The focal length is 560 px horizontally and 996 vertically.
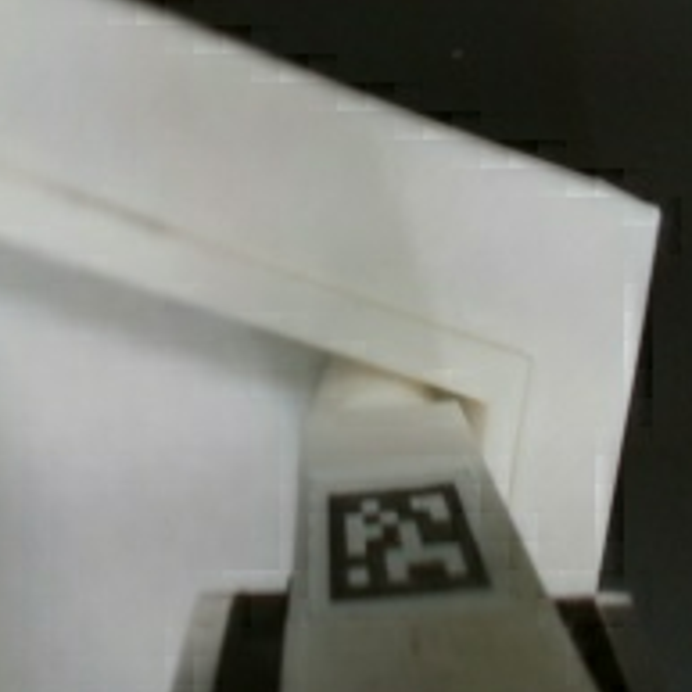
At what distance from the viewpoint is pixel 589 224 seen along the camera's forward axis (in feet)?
0.345

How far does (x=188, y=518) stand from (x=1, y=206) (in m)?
0.059

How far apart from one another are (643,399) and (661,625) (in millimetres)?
37

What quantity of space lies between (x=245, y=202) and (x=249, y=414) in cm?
4.2

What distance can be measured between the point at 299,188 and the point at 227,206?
1.4 cm

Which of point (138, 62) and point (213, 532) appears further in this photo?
point (213, 532)

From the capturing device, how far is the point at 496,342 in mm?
109

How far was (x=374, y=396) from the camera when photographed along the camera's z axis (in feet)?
0.371

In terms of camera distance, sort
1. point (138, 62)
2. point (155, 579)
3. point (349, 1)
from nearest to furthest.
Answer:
point (138, 62) → point (349, 1) → point (155, 579)

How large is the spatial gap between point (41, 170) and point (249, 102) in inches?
1.52

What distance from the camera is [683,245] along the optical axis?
13.4 cm

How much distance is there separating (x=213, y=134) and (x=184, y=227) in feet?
0.037

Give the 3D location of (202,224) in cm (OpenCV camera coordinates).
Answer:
(-2.7, -1.3, 10.7)

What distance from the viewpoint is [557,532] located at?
0.114m

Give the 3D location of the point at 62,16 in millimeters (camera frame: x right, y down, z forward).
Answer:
(-50, -33, 102)

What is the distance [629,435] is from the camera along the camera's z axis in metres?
0.141

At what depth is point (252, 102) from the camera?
104mm

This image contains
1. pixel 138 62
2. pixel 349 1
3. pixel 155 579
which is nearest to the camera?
pixel 138 62

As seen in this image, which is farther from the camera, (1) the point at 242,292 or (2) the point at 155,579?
(2) the point at 155,579

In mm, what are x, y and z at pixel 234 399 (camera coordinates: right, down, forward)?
(-27, 7, 140)

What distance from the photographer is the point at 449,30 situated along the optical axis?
127 mm

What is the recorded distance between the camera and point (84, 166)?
106 millimetres

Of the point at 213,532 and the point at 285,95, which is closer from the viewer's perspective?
the point at 285,95
